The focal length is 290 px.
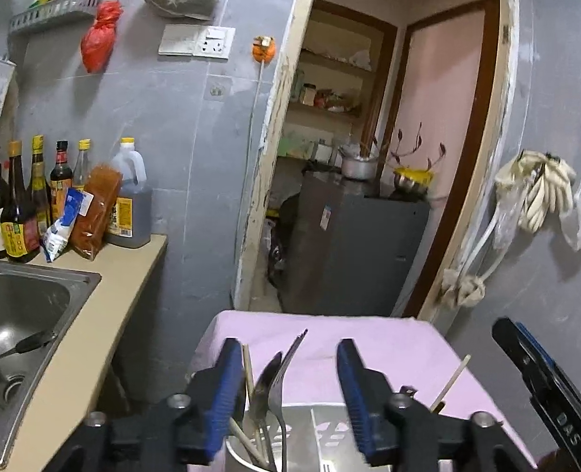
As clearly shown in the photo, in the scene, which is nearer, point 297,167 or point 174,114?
point 174,114

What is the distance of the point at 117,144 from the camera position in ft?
1.979

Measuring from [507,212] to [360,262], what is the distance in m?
0.707

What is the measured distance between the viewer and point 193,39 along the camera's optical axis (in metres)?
0.541

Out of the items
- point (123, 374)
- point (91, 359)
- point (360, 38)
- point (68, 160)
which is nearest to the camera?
point (91, 359)

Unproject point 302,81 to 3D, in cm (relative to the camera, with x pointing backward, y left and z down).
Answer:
(-181.6, -8.3, -108.6)

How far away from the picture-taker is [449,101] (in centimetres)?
120.9

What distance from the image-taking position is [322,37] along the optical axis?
1731mm

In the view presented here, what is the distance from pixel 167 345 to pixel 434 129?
1.575m

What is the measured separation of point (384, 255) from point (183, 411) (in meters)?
1.322

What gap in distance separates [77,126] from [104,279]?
422 mm

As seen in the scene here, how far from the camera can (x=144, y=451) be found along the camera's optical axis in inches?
1.94

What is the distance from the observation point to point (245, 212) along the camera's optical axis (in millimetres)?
740

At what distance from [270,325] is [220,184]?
391 mm

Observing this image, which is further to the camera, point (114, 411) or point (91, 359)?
point (114, 411)

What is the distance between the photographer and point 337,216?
3.860 feet

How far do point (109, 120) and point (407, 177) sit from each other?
1244mm

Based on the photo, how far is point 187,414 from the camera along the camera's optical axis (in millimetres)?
67

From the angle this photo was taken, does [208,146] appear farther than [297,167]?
No

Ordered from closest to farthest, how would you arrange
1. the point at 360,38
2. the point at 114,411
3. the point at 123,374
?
the point at 114,411
the point at 123,374
the point at 360,38

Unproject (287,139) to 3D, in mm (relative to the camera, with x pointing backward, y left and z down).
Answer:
(-1919, 20, -665)

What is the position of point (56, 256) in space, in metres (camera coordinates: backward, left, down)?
(-0.490, 0.521, 0.026)

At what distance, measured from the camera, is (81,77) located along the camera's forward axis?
509mm
